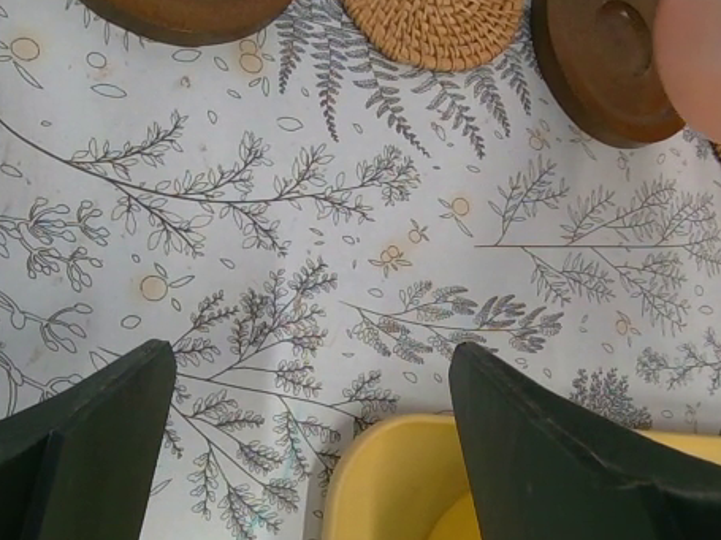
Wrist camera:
Q1. Please compare the spot at pixel <537, 62> and the bench at <292, 208> and say which is nearer to the camera.
[1] the spot at pixel <537, 62>
[2] the bench at <292, 208>
A1. [2]

Q2. Which of the spot at pixel <499, 15> and the yellow tray at <362, 526> is the camera farther from?
[1] the spot at pixel <499, 15>
[2] the yellow tray at <362, 526>
A2. [1]

Q3. Of the spot at pixel <91, 40> and the spot at pixel <534, 285>, which one is farther from the camera?
[1] the spot at pixel <534, 285>
[2] the spot at pixel <91, 40>
A3. [1]

Q4. How much is the distance from the bench at <292, 208> to the yellow tray at <362, 526>?
[1] 26.2 centimetres
[2] 12.3 centimetres
[3] 5.8 centimetres
A4. [2]

Q5. does the spot at pixel <395, 103> sit further than 59 centimetres away from the lens
[1] No
[2] Yes
A5. [1]

Q6. Find the depth of the spot at pixel <419, 212>.
[1] 14.0 centimetres
[2] 7.5 centimetres
[3] 25.9 centimetres
A6. [3]

Q7. Estimate how far from the lens the spot at pixel <422, 239> is.
[1] 25.9 centimetres
[2] 49.0 centimetres
A7. [1]

Q8. How far is the spot at pixel <534, 285> located from the spot at pixel <537, 62>?
[1] 10.8 centimetres
[2] 4.9 centimetres
[3] 2.2 centimetres
[4] 23.7 centimetres
A8. [1]

